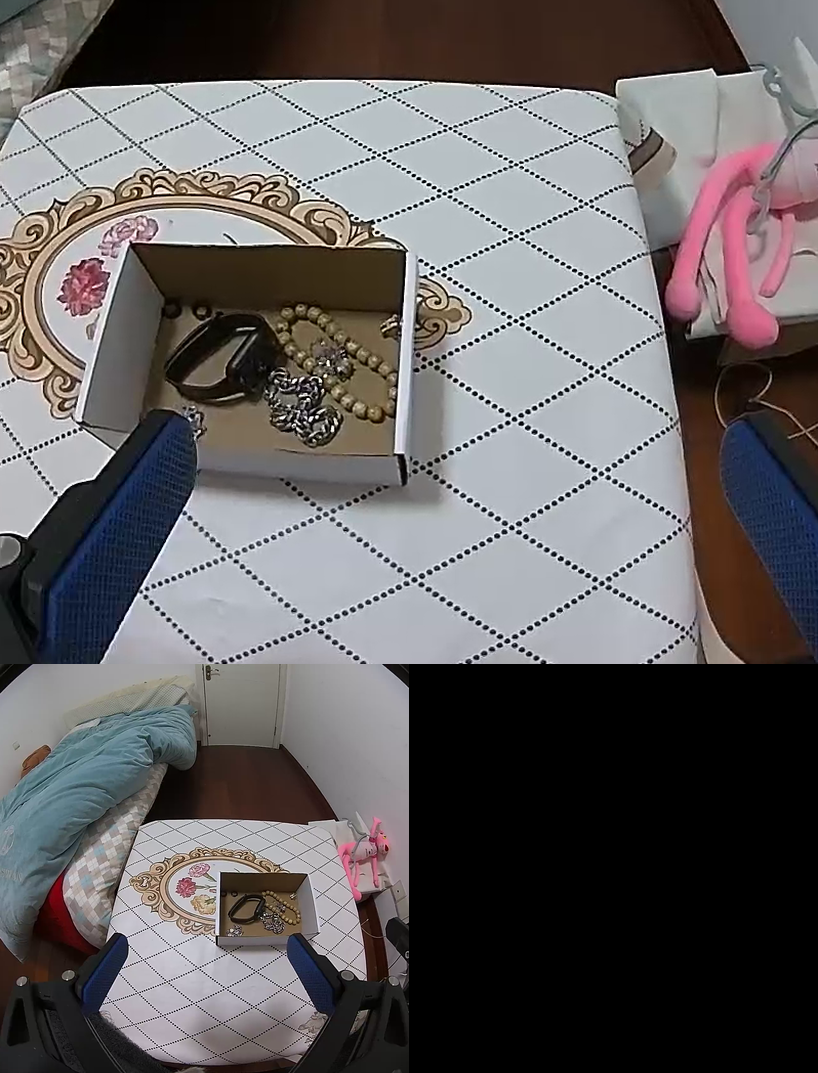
So how far away from us is the spot at (289, 150) in this picture?
=> Approximately 48.4 cm
Is it the pink plush toy at pixel (800, 196) or the spot at (289, 380) that's closer to the camera?
=> The spot at (289, 380)
Distance, the spot at (747, 141) to the pink plush toy at pixel (800, 196)?
=> Approximately 13.6 cm
Which lies at a shorter distance from the camera: the spot at (464, 204) or the spot at (757, 53)?
=> The spot at (464, 204)
What's the distance to the spot at (559, 554) from the camera position?
=> Approximately 34.6 cm
